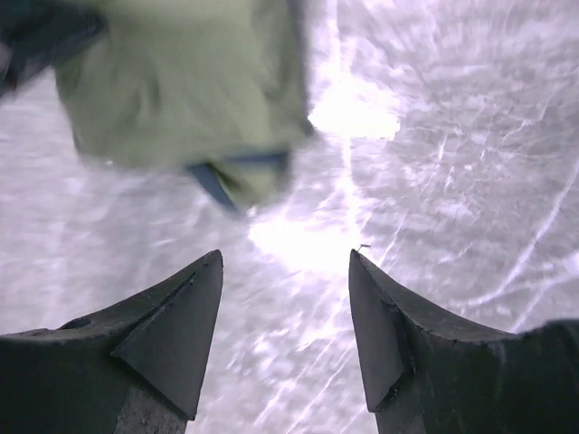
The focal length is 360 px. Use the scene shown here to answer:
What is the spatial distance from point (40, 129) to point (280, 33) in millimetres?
317

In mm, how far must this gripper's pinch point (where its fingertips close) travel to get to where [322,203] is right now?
132

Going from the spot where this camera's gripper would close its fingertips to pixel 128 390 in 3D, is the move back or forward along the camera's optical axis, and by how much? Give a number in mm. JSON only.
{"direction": "back", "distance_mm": 82}

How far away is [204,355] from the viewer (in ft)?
0.398

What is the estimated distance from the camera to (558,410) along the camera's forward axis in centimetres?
3.4

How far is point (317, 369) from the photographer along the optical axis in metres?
0.309

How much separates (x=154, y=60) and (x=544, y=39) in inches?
10.31

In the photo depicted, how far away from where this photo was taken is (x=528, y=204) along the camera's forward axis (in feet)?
0.722

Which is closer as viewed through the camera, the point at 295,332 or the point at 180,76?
the point at 180,76

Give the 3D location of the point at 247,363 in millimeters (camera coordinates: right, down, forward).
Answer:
(-47, 143, 341)

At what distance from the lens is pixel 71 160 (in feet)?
1.265

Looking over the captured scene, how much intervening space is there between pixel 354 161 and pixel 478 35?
0.354 ft

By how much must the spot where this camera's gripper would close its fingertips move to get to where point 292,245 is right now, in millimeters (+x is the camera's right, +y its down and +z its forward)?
(2, 7, 145)

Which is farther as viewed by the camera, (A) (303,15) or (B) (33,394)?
(A) (303,15)

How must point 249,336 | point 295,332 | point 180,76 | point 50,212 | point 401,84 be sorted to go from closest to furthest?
point 401,84 → point 180,76 → point 295,332 → point 249,336 → point 50,212

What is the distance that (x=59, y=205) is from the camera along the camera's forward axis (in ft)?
1.348

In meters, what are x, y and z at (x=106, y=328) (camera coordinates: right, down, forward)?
(-0.038, 0.022, 0.070)

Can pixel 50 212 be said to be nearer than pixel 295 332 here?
No

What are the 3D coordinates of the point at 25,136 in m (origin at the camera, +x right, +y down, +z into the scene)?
(-0.316, -0.092, 0.410)

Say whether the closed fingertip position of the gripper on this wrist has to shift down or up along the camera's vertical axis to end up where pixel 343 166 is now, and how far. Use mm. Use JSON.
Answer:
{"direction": "up", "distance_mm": 54}

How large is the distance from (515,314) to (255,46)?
25.5cm

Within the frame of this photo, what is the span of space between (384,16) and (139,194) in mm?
270

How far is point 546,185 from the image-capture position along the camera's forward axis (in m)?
0.214

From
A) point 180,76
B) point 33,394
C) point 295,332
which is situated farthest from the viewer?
point 295,332

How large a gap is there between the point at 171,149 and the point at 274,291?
0.484 ft

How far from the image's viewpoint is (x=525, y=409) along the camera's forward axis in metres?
0.039

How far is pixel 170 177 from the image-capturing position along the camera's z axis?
13.13 inches
